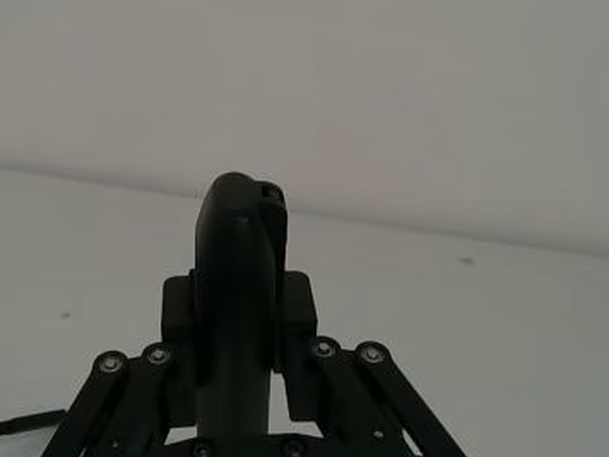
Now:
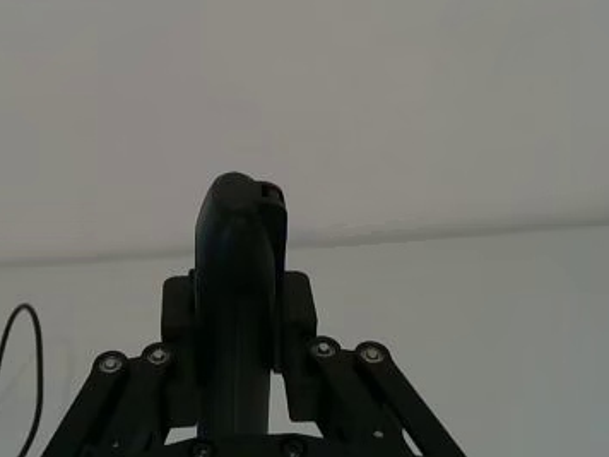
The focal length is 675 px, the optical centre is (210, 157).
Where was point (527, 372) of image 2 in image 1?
[352, 331]
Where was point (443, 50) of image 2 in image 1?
[352, 8]
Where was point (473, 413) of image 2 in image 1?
hidden
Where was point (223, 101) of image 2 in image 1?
out of view
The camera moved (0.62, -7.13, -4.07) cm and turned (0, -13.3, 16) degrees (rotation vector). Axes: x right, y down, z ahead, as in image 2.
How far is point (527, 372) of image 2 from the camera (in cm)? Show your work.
In image 1: (352, 331)
Lens distortion: small
Without the rotation = (352, 331) rotated by (0, 13.3, -16) degrees = (574, 273)
Parallax in y = 273 - 372 = -99 px
Pixels from centre = 273 - 157 = 116 px
Depth = (focal length · move down - pixels from centre · move ahead) / parallax = (675 · (-7.13) - 116 · (-4.07)) / (-99) = (-4812.75 - (-472.12)) / (-99) = -4340.63 / (-99) = 43.8 cm
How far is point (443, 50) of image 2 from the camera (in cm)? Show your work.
In image 1: (352, 8)
Lens distortion: small
Without the rotation = (352, 8) rotated by (0, 13.3, -16) degrees = (473, -61)
Parallax in y = -61 - 50 = -111 px
Pixels from centre = -61 - 157 = -218 px
Depth = (focal length · move down - pixels from centre · move ahead) / parallax = (675 · (-7.13) - (-218) · (-4.07)) / (-111) = (-4812.75 - 887.26) / (-111) = -5700.01 / (-111) = 51.4 cm
